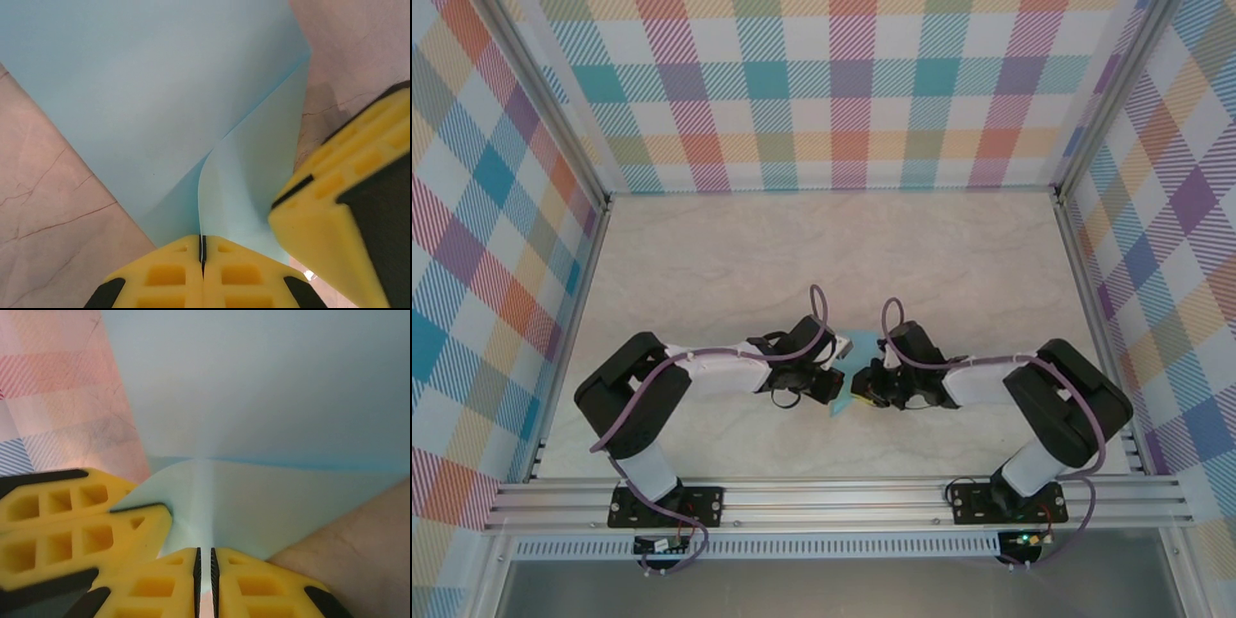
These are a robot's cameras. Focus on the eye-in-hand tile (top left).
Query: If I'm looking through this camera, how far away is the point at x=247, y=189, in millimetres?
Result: 102 millimetres
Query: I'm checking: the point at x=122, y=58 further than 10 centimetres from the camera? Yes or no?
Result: no
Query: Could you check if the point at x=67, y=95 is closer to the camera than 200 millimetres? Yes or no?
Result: yes
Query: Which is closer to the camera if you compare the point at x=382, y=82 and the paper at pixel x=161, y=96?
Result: the paper at pixel x=161, y=96
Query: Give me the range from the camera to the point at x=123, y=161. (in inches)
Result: 3.4 inches
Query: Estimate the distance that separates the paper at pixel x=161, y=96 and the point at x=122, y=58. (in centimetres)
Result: 1.8 centimetres
